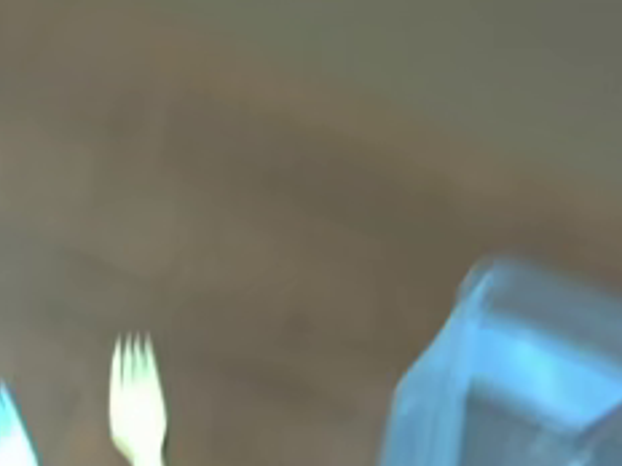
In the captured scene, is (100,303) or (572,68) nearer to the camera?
(100,303)

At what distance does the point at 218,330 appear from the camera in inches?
18.38

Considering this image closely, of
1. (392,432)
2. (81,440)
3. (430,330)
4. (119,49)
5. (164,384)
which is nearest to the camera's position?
(81,440)

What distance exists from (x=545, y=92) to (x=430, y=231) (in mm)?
120

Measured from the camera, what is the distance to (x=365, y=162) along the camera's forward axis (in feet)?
1.884

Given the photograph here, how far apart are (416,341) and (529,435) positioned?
0.075 metres

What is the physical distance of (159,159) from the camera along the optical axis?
1.704 ft

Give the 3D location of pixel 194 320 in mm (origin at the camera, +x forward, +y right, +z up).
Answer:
(465, -63, -47)

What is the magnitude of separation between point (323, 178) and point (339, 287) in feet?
0.261

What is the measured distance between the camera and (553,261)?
1.893ft

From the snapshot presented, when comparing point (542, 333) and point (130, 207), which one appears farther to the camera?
point (130, 207)

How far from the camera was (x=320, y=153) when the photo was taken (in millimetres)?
566

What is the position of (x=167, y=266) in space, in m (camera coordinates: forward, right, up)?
(0.479, -0.080, -0.019)

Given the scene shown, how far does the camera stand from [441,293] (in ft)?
1.748

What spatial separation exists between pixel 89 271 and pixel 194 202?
0.081 metres

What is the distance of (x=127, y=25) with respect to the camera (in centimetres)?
57.5

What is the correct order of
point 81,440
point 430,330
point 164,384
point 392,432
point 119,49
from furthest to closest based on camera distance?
point 119,49
point 430,330
point 392,432
point 164,384
point 81,440

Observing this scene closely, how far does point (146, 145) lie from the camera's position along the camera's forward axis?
522mm

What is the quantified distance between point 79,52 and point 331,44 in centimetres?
16.7

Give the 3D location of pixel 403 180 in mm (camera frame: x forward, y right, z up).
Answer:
(576, 56, 34)

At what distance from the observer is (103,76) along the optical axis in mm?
543

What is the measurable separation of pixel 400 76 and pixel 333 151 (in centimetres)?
7.4

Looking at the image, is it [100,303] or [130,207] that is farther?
[130,207]
